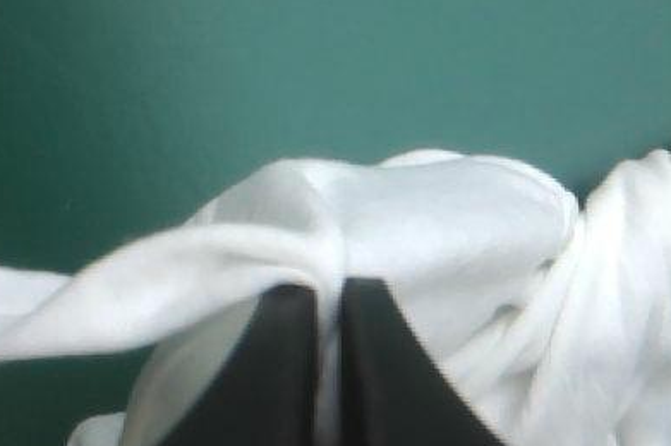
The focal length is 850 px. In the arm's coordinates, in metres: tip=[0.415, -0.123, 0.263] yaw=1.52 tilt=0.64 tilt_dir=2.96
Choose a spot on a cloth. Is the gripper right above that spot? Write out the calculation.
Cloth: pixel (670, 342)
Going straight down, the gripper lands at: (289, 347)
Gap right in the image ≈ 0.121 m
Gap up in the image ≈ -0.001 m
Image right, in the arm's axes = (cos(yaw), sin(yaw)) = (cos(1.52), sin(1.52)) = (0.051, 0.999)
Image up, in the arm's axes = (-sin(yaw), cos(yaw)) = (-0.999, 0.051)
Move = gap right × image right + gap up × image up = 0.121 × (0.051, 0.999) + (-0.001) × (-0.999, 0.051) = (0.007, 0.121) m
New position = tip + move = (0.415, -0.123) + (0.007, 0.121) = (0.422, -0.002) m
Length of the move = √(0.007² + 0.121²) = 0.121 m
Lined up (within 0.02 m)? 0.121 ≥ 0.02, so no
